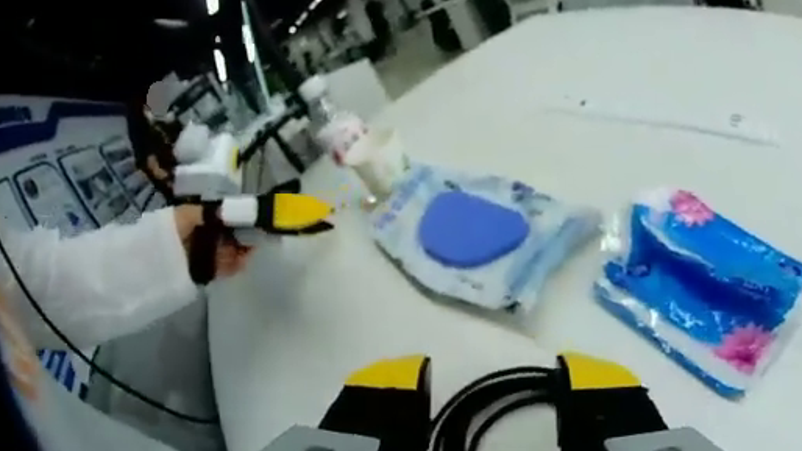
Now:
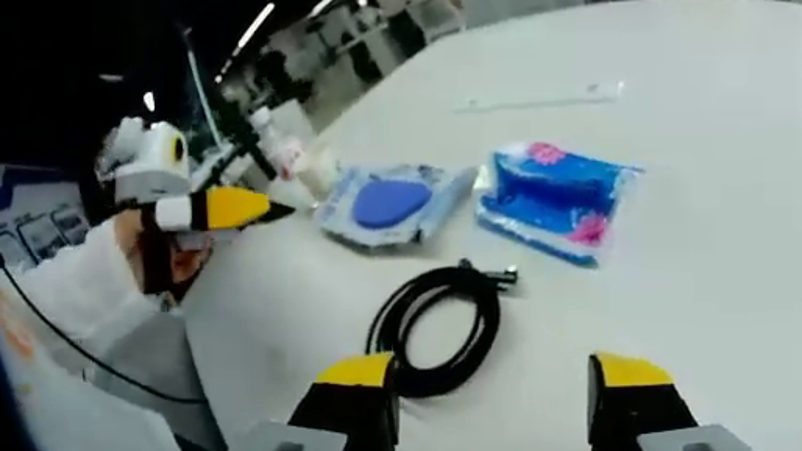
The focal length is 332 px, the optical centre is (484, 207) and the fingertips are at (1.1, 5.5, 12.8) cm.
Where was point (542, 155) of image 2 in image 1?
[686, 210]
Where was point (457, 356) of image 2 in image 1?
out of view
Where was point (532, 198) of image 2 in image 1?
[674, 278]
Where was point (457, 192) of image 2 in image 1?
[570, 243]
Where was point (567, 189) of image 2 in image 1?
[727, 287]
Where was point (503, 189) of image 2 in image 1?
[637, 256]
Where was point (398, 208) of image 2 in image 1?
[482, 245]
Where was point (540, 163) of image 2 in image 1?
[684, 222]
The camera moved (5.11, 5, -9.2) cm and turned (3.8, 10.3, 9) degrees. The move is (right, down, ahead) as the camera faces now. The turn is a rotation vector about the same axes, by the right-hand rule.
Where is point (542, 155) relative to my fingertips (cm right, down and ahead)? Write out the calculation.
Match in image 1: (686, 210)
Lens distortion: too large to triangulate
Estimated depth ≈ 31.1 cm
Right of the camera = (x − centre x) × depth / focal length = (542 − 484) × 31.1 / 332 = 5.4 cm
Down from the camera = (y − centre y) × depth / focal length = (155 − 207) × 31.1 / 332 = -4.9 cm
Offset = (right, down, depth) − fingertips = (5.4, -4.9, 31.1) − (1.1, 5.5, 12.8) = (4.3, -10.4, 18.3) cm
If I closed now, would that point be between the fingertips? no
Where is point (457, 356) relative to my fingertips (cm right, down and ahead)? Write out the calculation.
Match in image 1: out of view, so can't triangulate
Estimated depth ≈ 20.5 cm
Right of the camera ≈ -1.8 cm
Down from the camera ≈ 9.9 cm
Offset = (right, down, depth) − fingertips = (-1.8, 9.9, 20.5) − (1.1, 5.5, 12.8) = (-2.9, 4.4, 7.7) cm
If I closed now, would that point be between the fingertips? no
